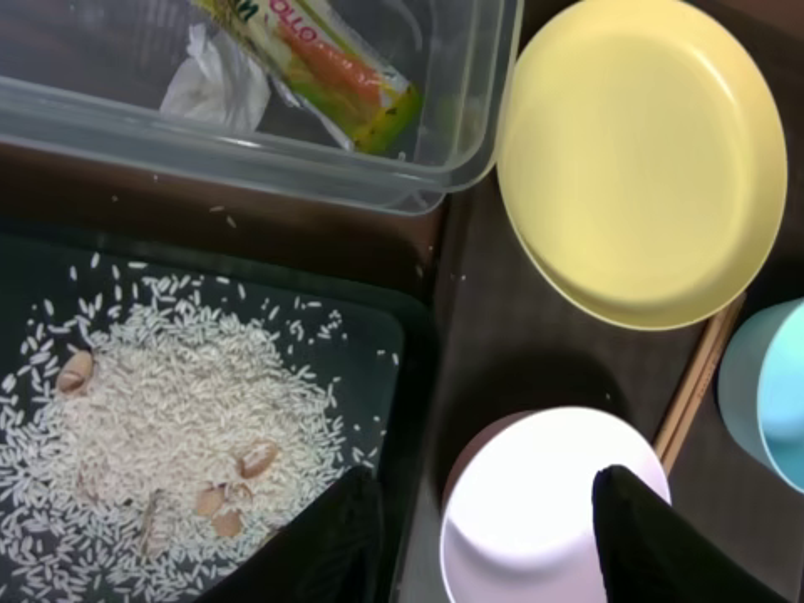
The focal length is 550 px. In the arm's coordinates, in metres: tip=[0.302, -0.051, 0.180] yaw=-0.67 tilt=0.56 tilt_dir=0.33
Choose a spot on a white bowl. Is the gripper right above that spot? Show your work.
White bowl: at (518, 551)
Spot straight below the gripper: (360, 372)
Offset right in the picture ≈ 0.086 m
Offset up in the picture ≈ -0.100 m
Picture right, in the arm's axes = (cos(yaw), sin(yaw)) = (cos(-0.67), sin(-0.67)) = (0.784, -0.621)
Picture up, in the arm's axes = (-sin(yaw), cos(yaw)) = (0.621, 0.784)
Move = offset right × picture right + offset up × picture up = 0.086 × (0.784, -0.621) + (-0.100) × (0.621, 0.784) = (0.005, -0.132) m
Goal = tip + move = (0.302, -0.051) + (0.005, -0.132) = (0.307, -0.183) m
Length of the move = √(0.005² + (-0.132)²) = 0.132 m
Lined up (within 0.02 m)? 0.132 ≥ 0.02, so no
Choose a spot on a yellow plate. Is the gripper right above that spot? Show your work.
Yellow plate: at (644, 164)
Spot straight below the gripper: (360, 372)
Offset right in the picture ≈ 0.161 m
Offset up in the picture ≈ 0.117 m
Picture right, in the arm's axes = (cos(yaw), sin(yaw)) = (cos(-0.67), sin(-0.67)) = (0.784, -0.621)
Picture up, in the arm's axes = (-sin(yaw), cos(yaw)) = (0.621, 0.784)
Move = offset right × picture right + offset up × picture up = 0.161 × (0.784, -0.621) + 0.117 × (0.621, 0.784) = (0.199, -0.008) m
Goal = tip + move = (0.302, -0.051) + (0.199, -0.008) = (0.501, -0.059) m
Length of the move = √(0.199² + (-0.008)²) = 0.199 m
Lined up (within 0.02 m)? 0.199 ≥ 0.02, so no
